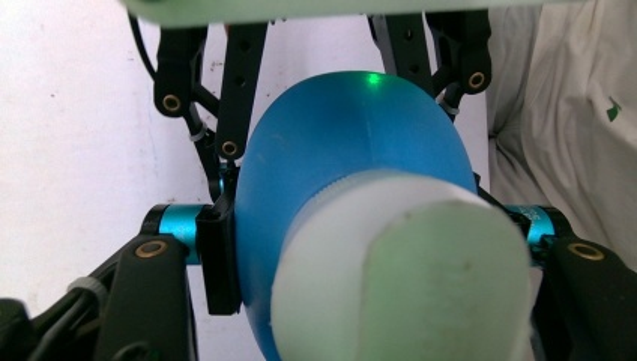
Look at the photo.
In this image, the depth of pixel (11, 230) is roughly 10.8 in.
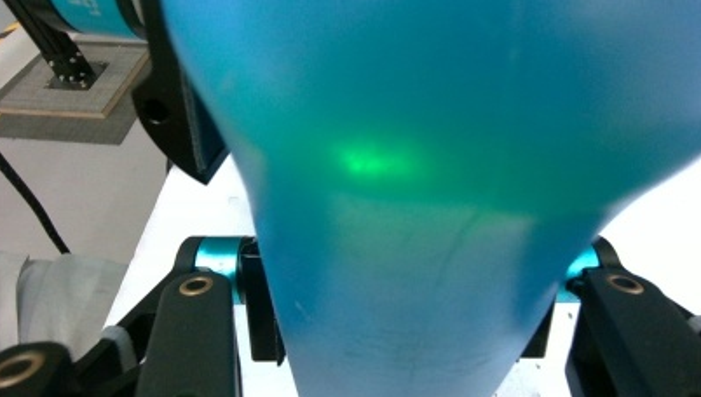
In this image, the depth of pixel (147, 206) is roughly 43.3 in.
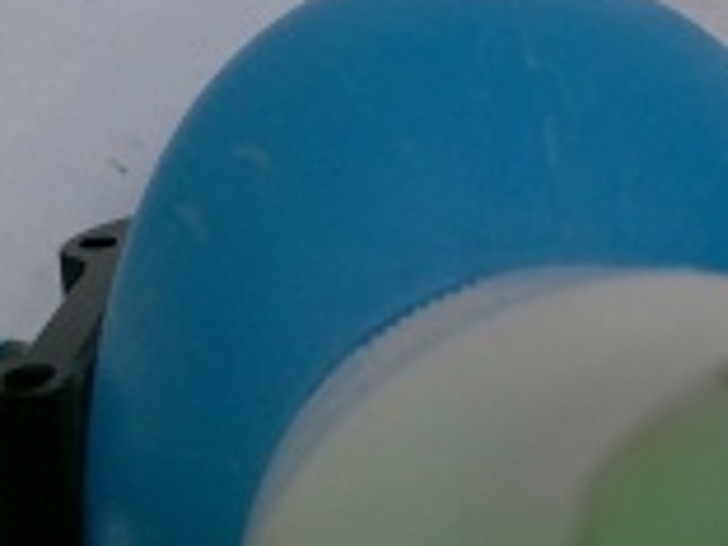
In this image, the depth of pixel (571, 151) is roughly 3.6 in.
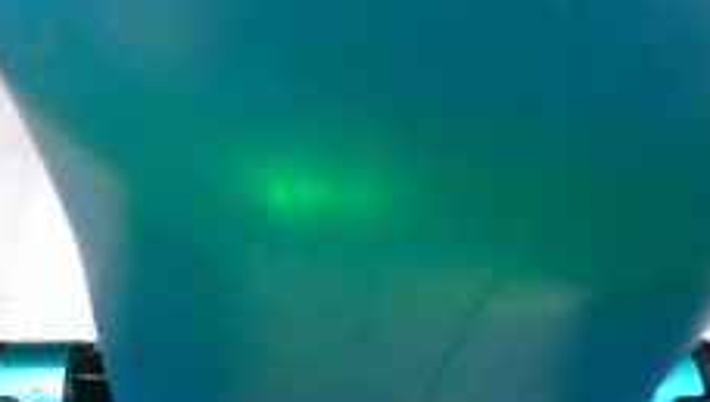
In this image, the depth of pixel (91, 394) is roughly 3.1 in.
